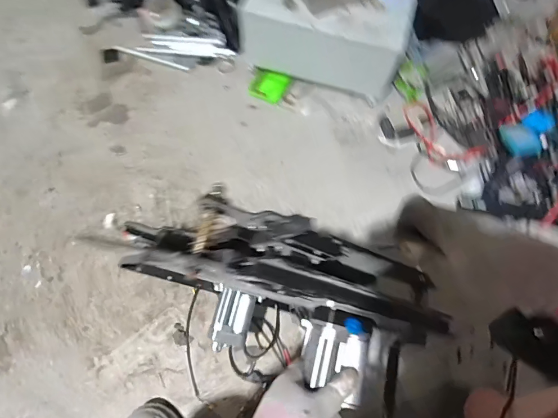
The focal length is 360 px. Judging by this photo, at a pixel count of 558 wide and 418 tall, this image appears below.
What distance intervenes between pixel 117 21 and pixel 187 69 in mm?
329

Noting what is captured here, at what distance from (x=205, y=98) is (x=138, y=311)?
621 millimetres

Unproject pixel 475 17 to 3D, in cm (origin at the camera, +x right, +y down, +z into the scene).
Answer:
(58.7, -57.5, 108.2)

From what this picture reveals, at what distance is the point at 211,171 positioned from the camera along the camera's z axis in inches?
38.80

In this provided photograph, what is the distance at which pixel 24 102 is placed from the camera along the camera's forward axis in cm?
106.3

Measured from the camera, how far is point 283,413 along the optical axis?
0.34 meters

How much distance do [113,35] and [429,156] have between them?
3.451ft

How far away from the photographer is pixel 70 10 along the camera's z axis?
120.5 cm

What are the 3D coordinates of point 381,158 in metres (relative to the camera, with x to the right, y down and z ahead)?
(0.288, -0.143, 1.018)

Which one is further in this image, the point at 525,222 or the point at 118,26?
the point at 118,26

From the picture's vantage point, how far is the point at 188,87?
1.09 m

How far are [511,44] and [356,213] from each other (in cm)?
73.3

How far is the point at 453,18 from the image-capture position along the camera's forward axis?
1090mm

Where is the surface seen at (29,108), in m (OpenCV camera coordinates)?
(-0.729, -0.295, 1.056)

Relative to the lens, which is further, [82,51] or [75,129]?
[82,51]

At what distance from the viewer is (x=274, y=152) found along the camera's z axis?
1.01 metres

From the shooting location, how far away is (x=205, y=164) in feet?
3.27

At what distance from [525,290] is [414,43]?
3.405ft

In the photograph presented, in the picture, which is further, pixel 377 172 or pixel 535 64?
pixel 535 64

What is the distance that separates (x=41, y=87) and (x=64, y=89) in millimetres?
70

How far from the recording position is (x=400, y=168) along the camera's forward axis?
1.00 m

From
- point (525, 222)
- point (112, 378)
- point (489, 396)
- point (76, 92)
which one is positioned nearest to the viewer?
point (489, 396)

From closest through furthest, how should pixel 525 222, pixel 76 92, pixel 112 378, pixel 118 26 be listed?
1. pixel 112 378
2. pixel 525 222
3. pixel 76 92
4. pixel 118 26
